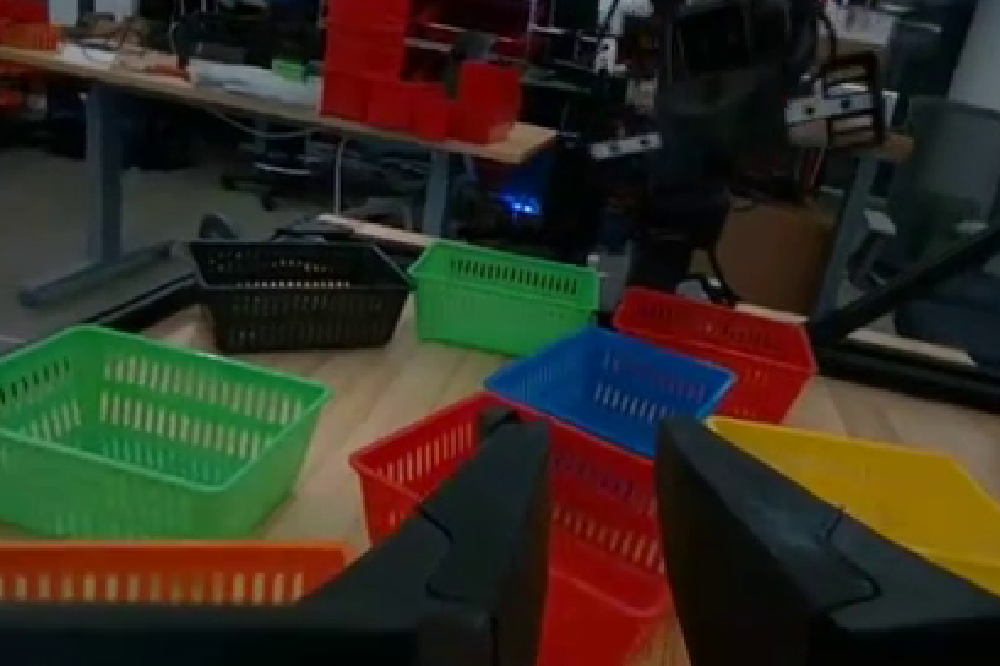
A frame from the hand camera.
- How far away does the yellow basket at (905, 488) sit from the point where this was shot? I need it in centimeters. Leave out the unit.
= 47.6
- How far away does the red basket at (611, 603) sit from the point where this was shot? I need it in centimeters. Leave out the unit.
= 31.0
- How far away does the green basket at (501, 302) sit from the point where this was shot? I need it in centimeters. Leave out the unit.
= 65.9
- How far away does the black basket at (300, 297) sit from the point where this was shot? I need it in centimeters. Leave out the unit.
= 59.6
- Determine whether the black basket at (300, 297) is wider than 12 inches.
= no
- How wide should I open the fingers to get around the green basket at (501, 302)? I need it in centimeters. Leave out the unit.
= 14.5
